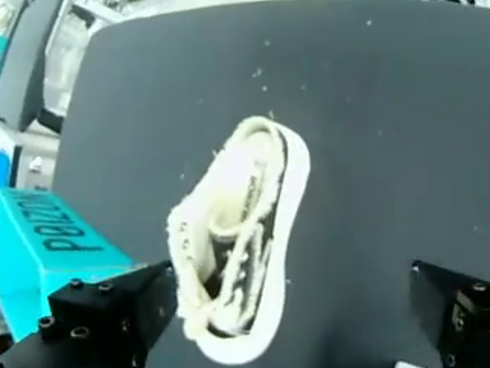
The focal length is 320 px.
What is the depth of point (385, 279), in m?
0.272
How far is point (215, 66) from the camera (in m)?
0.409
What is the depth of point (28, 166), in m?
1.051
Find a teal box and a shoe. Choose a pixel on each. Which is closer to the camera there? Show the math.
Teal box: pixel (46, 247), depth: about 35.3 cm
Shoe: pixel (229, 230), depth: about 29.2 cm
Compare the depths: 29.2 < 35.3
Closer to the camera: shoe
